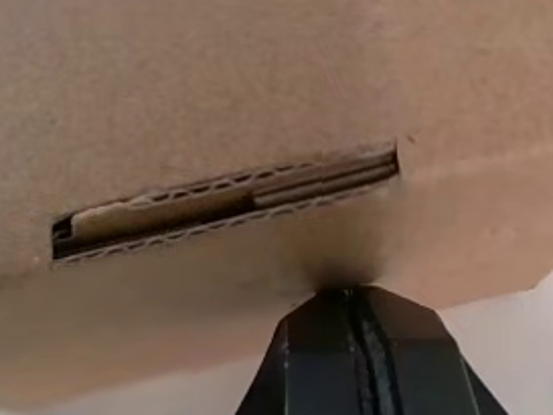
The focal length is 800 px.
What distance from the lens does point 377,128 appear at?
0.07 meters

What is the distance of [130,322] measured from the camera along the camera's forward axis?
3.59 inches

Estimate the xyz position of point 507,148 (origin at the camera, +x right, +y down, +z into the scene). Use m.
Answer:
(0.021, -0.005, 0.071)

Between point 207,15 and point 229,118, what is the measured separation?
1.1cm

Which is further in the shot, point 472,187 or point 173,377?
point 173,377

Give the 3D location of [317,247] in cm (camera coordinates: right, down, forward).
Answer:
(0.4, 0.4, 8.1)

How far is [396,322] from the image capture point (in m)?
0.08

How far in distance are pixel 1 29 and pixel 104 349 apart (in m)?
0.04

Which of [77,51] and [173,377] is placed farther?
[173,377]

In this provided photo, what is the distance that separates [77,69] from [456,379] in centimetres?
4.5

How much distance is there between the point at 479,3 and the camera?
7.7 cm

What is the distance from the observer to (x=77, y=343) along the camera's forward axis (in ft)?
0.30

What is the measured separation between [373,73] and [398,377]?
0.091 ft

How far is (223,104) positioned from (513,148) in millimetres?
26

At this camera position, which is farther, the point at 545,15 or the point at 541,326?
the point at 541,326

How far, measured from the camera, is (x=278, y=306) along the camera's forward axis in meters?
0.10

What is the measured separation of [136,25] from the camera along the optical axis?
3.08 inches

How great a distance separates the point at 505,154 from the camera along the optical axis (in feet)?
0.23

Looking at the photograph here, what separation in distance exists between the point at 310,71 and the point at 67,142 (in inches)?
0.91

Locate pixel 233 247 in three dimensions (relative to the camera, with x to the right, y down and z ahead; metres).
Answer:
(-0.004, 0.004, 0.077)

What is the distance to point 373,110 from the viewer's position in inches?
2.87
